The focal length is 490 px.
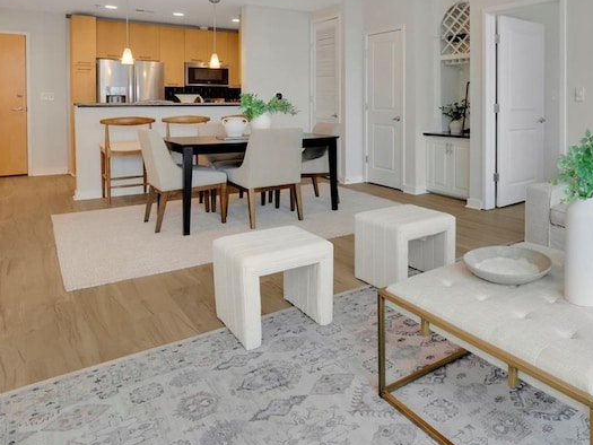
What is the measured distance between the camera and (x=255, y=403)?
171 cm

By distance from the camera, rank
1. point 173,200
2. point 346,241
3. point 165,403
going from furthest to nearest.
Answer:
1. point 173,200
2. point 346,241
3. point 165,403

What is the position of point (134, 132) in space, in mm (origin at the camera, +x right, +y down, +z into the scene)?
(-1925, -1069, 5787)

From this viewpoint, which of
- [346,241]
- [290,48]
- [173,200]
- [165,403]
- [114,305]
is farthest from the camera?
[290,48]

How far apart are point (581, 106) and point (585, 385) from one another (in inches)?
144

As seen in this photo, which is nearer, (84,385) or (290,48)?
(84,385)

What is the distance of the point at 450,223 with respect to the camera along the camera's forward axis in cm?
287

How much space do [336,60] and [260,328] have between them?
5.22 meters

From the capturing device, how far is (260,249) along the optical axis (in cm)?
221

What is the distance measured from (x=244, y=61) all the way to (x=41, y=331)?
17.0 ft

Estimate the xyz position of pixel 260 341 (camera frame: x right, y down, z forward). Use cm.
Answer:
(-16, 53, 215)

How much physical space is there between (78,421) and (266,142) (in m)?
2.78

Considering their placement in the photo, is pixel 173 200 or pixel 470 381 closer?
pixel 470 381

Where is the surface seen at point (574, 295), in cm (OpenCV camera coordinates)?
(89, 23, 160)

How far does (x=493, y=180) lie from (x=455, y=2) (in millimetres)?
2105

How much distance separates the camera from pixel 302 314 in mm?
2481

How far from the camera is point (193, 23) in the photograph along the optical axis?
26.5 ft

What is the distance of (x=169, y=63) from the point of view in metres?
8.17

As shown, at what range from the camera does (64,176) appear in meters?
7.35

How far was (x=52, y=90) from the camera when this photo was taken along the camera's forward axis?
24.1 ft

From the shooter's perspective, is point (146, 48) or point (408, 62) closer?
point (408, 62)

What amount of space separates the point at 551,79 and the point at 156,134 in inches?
162

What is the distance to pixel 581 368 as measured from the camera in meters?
1.24
